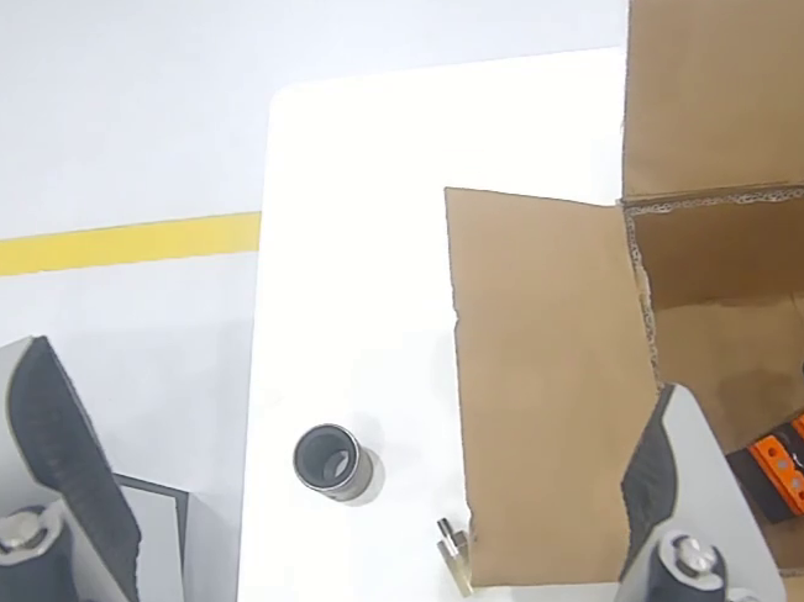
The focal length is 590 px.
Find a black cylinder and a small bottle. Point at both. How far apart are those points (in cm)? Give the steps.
Black cylinder: at (335, 461), depth ~ 44.6 cm
Small bottle: at (453, 570), depth ~ 46.7 cm
Gap in the image plane ~ 12.9 cm
Depth gap = 46.7 - 44.6 = 2.1 cm
Straight-line distance = sqrt(gap in the image plane**2 + depth gap**2) = sqrt(12.9**2 + 2.1**2) = 13.1 cm
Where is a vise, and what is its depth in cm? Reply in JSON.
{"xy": [787, 476], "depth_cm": 41.0}
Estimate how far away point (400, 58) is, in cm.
144.9
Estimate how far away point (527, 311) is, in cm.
34.2
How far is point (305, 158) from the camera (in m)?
0.623
